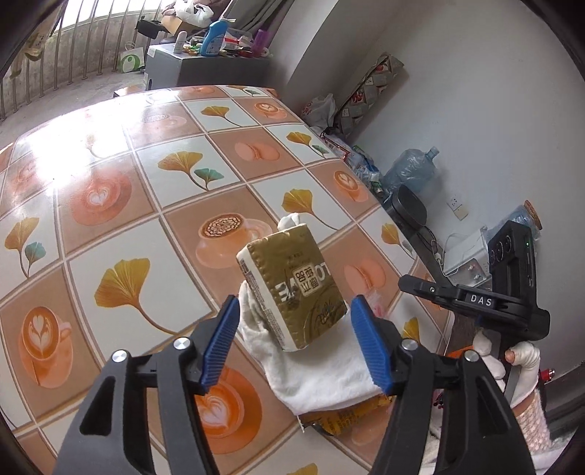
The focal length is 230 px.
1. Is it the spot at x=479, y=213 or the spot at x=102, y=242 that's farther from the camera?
spot at x=479, y=213
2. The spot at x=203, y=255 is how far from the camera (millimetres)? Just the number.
164
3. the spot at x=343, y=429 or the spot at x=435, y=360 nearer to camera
spot at x=435, y=360
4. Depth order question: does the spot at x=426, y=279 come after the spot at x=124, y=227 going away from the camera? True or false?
true
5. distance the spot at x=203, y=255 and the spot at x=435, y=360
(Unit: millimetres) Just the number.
162
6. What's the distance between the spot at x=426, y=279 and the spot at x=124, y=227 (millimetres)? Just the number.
356
